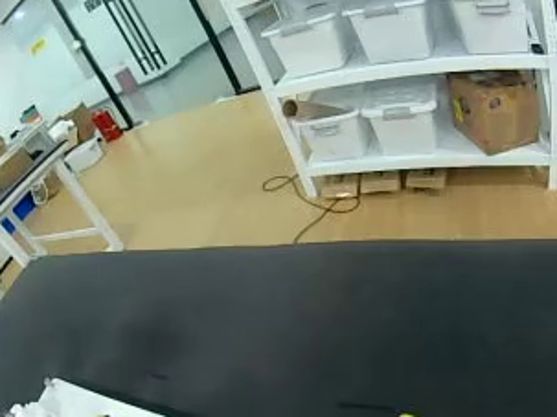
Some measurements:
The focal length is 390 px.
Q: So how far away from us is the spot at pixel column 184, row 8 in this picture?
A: 117.6in
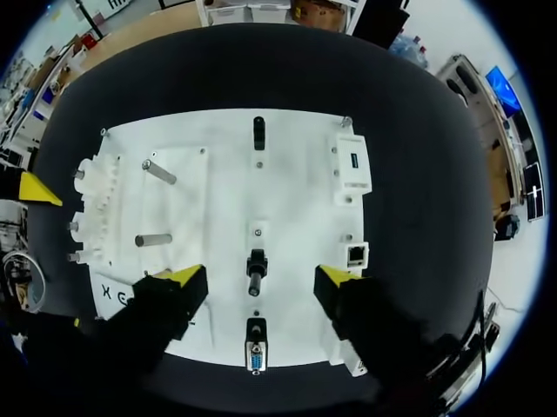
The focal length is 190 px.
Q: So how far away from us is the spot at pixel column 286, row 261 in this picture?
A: 5.5in
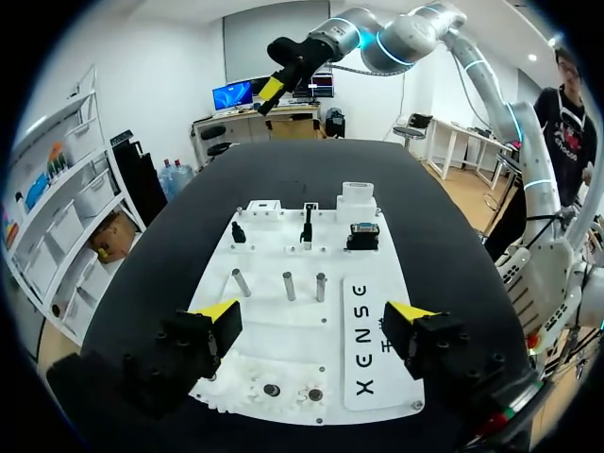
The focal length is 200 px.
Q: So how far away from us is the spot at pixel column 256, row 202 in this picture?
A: 12.6in
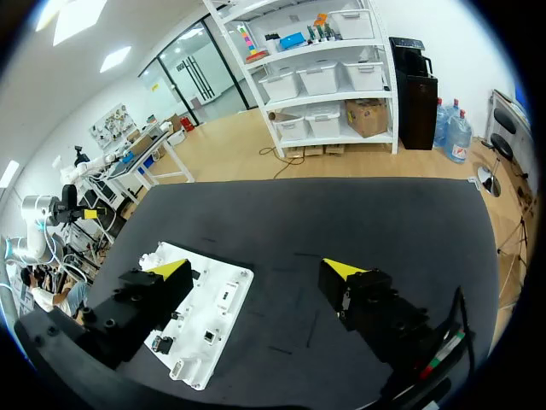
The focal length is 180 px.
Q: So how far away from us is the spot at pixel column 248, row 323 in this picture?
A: 9.1in
